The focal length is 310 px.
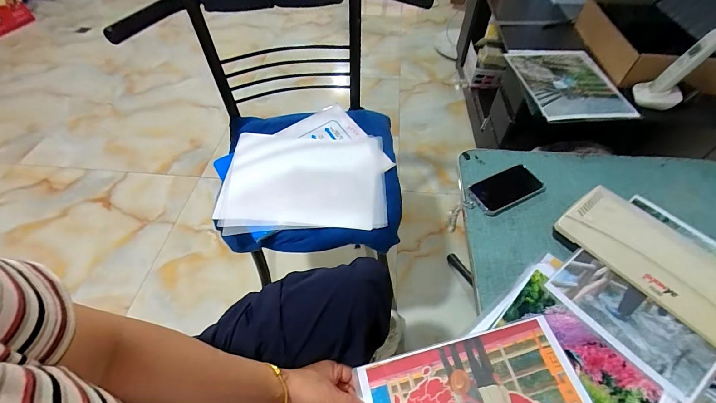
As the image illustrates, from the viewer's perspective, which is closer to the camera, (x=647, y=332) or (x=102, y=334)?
(x=102, y=334)

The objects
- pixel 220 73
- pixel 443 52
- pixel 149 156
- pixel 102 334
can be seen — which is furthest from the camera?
pixel 443 52

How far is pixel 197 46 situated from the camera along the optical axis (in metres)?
2.220

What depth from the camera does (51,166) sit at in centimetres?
137.6

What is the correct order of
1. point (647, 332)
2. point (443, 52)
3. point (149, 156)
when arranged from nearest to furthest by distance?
point (647, 332)
point (149, 156)
point (443, 52)

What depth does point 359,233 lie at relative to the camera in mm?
589

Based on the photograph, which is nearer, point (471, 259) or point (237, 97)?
point (471, 259)

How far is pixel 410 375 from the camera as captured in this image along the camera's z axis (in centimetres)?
44.6

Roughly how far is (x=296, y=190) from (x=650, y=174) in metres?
0.758

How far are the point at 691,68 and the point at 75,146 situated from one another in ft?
7.121

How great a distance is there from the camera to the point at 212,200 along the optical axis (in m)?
1.245

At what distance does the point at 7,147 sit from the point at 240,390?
77.59 inches

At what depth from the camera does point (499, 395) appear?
42.9cm

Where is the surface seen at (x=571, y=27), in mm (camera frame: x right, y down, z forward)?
(692, -563, 1016)

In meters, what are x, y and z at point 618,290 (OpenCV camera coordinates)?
(0.412, 0.141, 0.496)

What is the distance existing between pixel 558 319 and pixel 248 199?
586 millimetres

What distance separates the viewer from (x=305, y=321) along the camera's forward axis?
43.1cm

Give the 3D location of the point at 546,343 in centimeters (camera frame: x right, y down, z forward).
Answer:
(27.8, 21.0, 46.3)

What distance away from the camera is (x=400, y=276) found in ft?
3.355

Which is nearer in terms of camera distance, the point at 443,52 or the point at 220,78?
the point at 220,78

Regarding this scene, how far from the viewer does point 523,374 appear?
1.451ft

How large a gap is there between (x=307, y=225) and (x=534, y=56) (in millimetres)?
780

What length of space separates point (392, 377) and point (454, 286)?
23.29 inches
